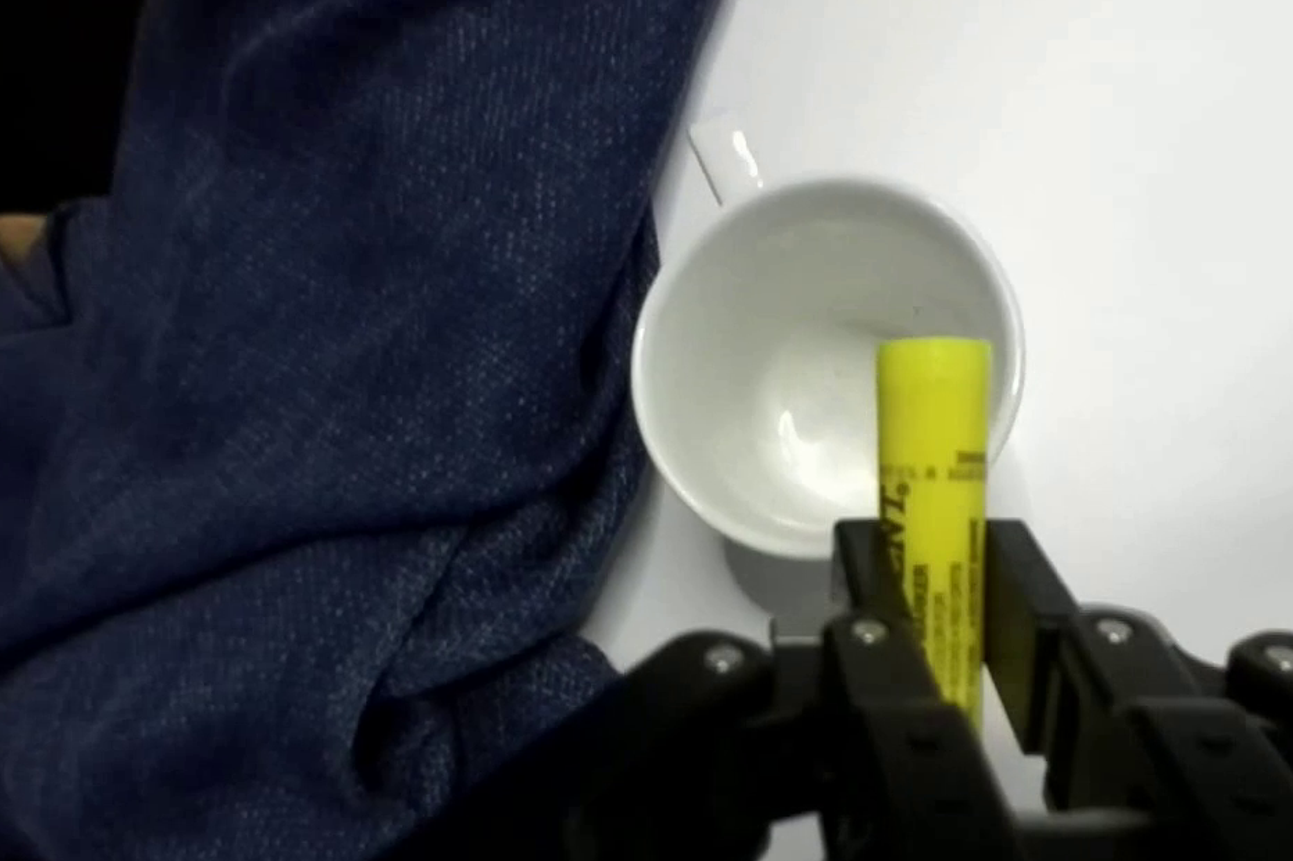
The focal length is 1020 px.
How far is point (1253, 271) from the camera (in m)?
0.307
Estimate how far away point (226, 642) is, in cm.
30.4
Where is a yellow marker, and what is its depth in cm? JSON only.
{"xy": [930, 366], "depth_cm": 16.4}
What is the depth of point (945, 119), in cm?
33.3
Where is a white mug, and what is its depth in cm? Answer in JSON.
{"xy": [837, 266], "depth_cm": 28.6}
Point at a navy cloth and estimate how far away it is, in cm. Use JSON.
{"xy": [244, 449], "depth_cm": 33.3}
